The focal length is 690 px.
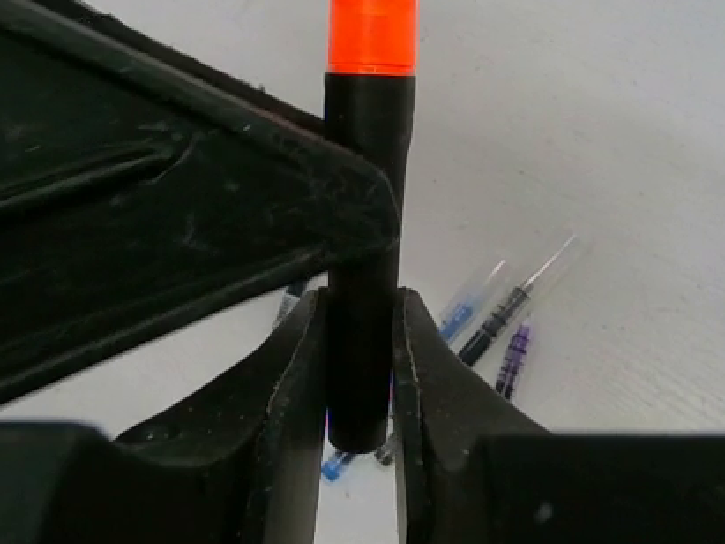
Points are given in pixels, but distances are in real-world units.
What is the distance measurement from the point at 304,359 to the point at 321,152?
0.031 metres

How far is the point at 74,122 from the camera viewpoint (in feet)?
0.305

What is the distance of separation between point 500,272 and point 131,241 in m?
0.279

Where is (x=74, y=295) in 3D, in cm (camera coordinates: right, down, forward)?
(-4.0, 0.3, 9.8)

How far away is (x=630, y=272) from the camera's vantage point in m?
0.334

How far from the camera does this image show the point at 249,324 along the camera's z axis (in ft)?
1.321

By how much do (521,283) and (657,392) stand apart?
8.2cm

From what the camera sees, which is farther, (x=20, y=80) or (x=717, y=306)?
(x=717, y=306)

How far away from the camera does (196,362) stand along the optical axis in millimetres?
408

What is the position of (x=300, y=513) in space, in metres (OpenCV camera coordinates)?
(-0.008, 0.033, 0.098)

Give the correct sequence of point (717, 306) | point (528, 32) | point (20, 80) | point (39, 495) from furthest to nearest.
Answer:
point (528, 32)
point (717, 306)
point (20, 80)
point (39, 495)

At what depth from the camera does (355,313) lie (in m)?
0.130

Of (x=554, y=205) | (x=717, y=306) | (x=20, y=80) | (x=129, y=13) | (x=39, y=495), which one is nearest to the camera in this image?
(x=39, y=495)

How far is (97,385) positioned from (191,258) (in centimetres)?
36.2

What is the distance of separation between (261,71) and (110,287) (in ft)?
1.262

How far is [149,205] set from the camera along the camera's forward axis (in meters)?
0.097

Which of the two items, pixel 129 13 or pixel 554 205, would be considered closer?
pixel 554 205

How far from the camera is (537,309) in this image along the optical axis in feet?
1.133

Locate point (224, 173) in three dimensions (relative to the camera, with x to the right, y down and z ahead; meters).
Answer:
(-0.019, -0.014, 0.098)

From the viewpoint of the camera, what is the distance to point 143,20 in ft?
1.687

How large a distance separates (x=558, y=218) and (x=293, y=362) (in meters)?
0.279

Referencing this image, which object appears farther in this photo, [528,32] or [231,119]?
[528,32]

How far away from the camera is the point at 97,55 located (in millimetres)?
90
